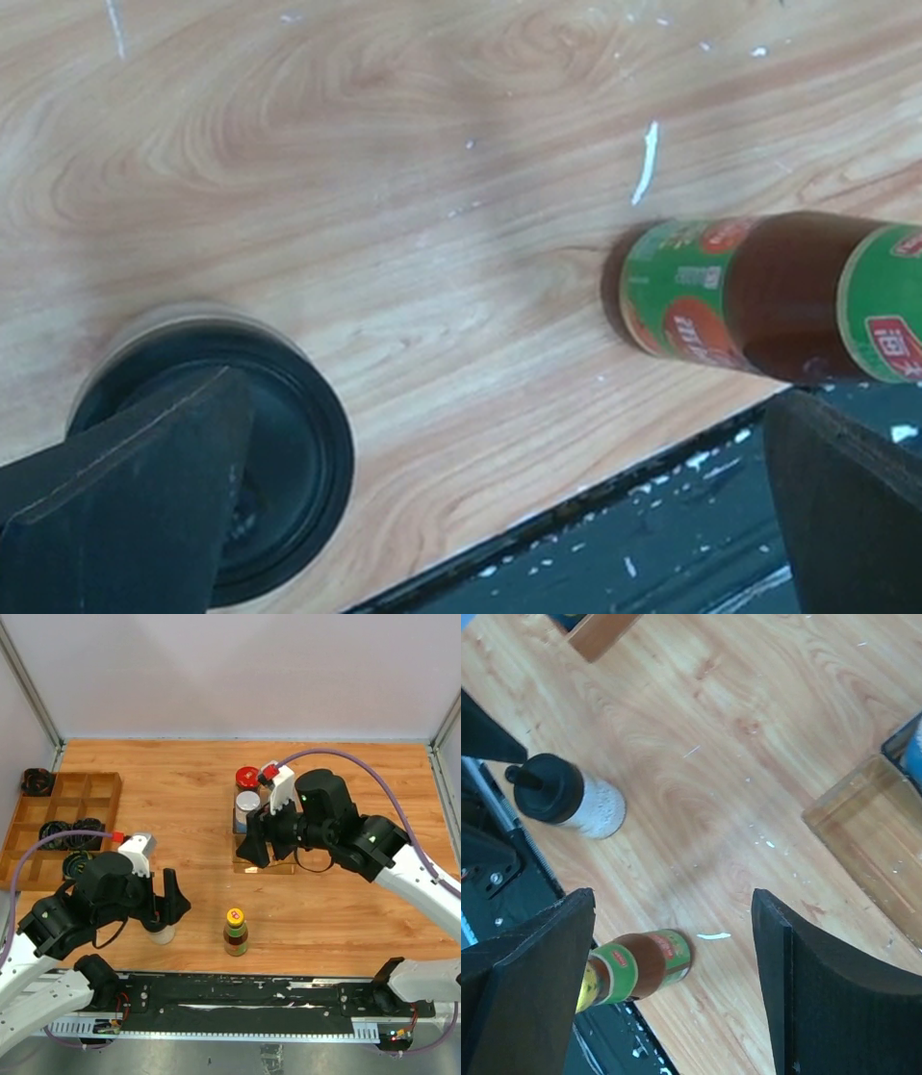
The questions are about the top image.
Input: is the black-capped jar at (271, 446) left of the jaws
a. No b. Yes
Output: b. Yes
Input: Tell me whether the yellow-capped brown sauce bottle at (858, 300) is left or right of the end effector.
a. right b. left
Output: a. right
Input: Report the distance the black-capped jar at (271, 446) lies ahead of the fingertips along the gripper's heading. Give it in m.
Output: 0.016 metres.
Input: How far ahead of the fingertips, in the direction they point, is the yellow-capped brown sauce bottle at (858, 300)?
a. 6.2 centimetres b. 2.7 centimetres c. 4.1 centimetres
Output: a. 6.2 centimetres
